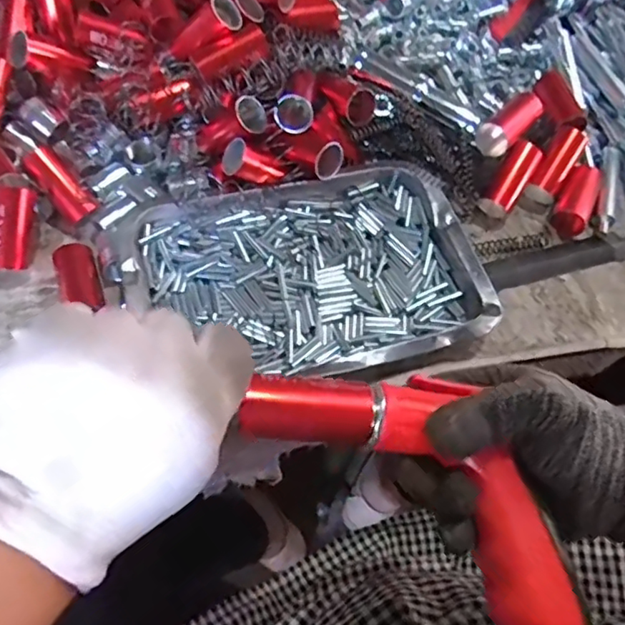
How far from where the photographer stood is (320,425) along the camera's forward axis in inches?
9.95

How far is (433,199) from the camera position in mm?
458

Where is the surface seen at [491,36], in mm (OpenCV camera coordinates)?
(180, -277, 566)

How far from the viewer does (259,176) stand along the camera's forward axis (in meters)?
0.455

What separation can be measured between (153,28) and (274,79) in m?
0.125

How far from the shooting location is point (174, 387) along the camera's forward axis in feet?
0.666

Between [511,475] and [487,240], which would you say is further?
[487,240]

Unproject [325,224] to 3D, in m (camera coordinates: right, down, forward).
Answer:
(0.010, -0.072, 0.458)

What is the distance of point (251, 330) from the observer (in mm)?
404

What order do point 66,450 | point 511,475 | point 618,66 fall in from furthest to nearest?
1. point 618,66
2. point 511,475
3. point 66,450

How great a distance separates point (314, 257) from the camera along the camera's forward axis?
1.461 ft

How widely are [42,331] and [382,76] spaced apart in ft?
1.270

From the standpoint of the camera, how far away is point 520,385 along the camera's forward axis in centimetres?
25.0

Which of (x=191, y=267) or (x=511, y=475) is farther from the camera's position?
(x=191, y=267)

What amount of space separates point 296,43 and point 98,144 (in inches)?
7.43

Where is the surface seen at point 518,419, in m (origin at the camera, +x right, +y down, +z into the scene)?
(0.087, 0.045, 0.239)

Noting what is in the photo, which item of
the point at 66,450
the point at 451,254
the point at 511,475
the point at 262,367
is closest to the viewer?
the point at 66,450

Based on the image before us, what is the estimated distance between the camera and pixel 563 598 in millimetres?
238

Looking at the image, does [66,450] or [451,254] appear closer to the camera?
[66,450]

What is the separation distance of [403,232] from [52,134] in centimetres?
29.7

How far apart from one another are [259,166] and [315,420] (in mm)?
261

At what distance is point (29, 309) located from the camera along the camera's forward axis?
0.427 meters

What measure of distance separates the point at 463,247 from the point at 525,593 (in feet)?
0.839
